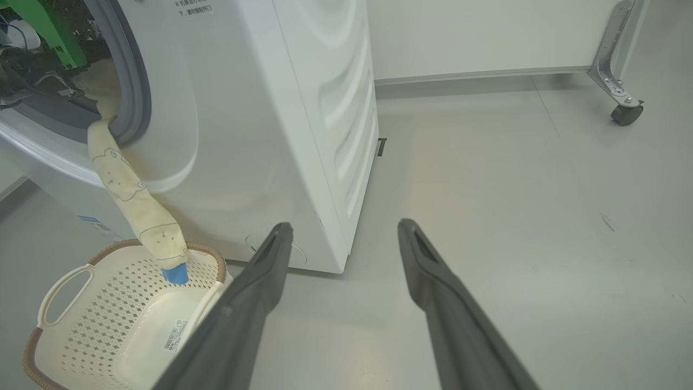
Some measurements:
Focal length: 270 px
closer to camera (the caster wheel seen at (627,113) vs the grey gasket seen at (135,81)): The grey gasket
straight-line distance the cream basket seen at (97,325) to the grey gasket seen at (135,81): 0.443 meters
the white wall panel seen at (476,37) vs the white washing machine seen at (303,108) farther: The white wall panel
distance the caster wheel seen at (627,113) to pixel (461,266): 0.584 meters
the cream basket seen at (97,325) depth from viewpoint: 0.445 meters
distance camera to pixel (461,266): 0.473 meters
